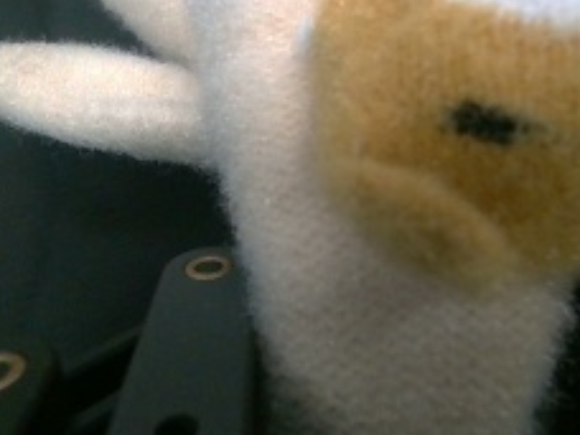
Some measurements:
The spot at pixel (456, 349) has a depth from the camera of 6 centimetres.
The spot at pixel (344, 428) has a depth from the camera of 7 centimetres.
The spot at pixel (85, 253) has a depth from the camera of 13 centimetres.
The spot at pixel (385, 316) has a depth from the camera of 6 centimetres.
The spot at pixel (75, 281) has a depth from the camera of 13 centimetres.
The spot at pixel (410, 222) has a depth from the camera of 6 centimetres.
